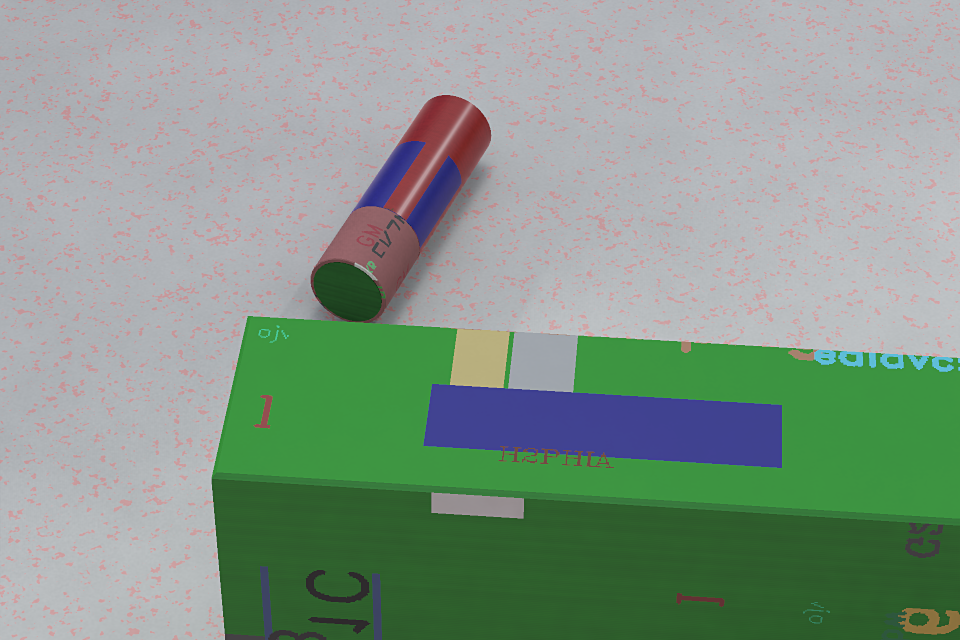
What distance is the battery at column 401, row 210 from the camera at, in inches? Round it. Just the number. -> 24
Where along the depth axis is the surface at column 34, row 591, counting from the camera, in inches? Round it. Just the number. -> 22
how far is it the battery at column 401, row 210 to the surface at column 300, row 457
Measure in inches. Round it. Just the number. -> 6
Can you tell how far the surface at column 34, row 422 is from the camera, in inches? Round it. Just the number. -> 23
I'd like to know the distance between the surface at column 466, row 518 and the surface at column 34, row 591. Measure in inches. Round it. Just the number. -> 5
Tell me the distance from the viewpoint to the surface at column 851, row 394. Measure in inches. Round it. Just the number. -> 18
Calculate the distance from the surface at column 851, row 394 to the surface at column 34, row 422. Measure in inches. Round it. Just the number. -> 8
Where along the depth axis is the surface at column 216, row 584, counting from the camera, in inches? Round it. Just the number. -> 22
